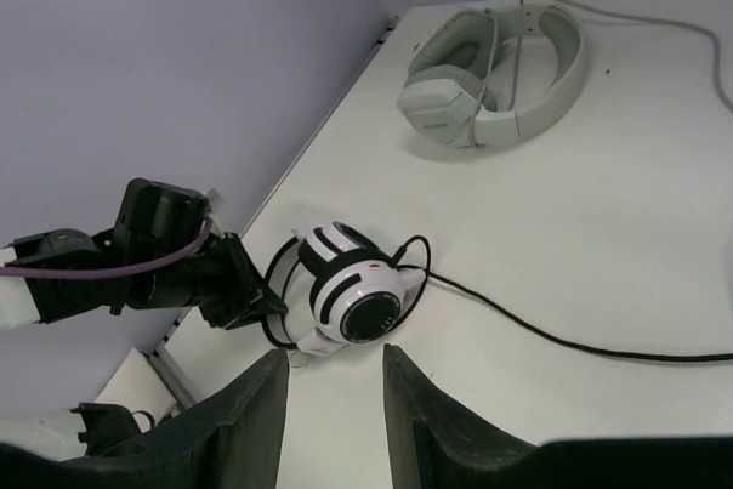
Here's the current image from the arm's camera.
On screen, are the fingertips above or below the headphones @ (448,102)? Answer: Below.
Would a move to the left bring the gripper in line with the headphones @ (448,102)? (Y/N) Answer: N.
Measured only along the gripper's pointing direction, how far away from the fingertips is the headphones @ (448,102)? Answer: ~40.3 centimeters.
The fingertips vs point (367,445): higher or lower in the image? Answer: Higher.
